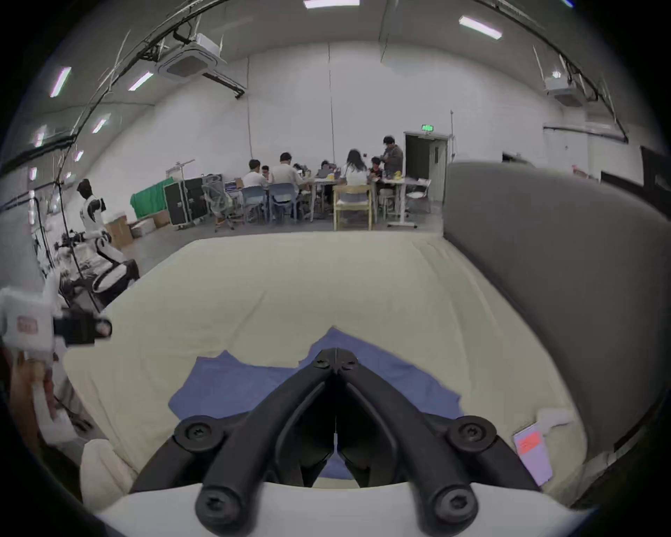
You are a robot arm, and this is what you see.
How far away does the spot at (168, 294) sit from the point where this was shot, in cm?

approx. 72.3cm

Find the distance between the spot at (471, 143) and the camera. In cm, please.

approx. 450.2cm

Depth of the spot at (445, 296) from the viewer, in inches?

approx. 25.0in

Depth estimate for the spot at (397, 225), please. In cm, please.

approx. 312.6cm

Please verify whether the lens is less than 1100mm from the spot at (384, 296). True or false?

true

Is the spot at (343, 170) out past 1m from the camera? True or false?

true

